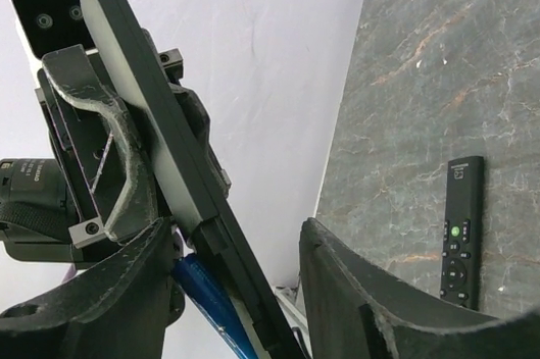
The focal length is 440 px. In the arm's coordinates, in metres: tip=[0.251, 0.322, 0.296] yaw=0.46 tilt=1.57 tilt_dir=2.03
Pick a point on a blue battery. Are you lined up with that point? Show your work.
Blue battery: at (210, 304)
Spot straight below the gripper: (236, 226)
Offset right in the picture ≈ -0.003 m
Offset up in the picture ≈ -0.027 m
Picture right, in the arm's axes = (cos(yaw), sin(yaw)) = (cos(0.46), sin(0.46)) = (0.896, 0.444)
Picture up, in the arm's axes = (-sin(yaw), cos(yaw)) = (-0.444, 0.896)
Move = offset right × picture right + offset up × picture up = -0.003 × (0.896, 0.444) + (-0.027) × (-0.444, 0.896) = (0.009, -0.026) m
Target = tip + move = (0.251, 0.322) + (0.009, -0.026) = (0.260, 0.296) m
Length of the move = √(0.009² + (-0.026)²) = 0.028 m
Lined up (within 0.02 m)? 0.028 ≥ 0.02, so no
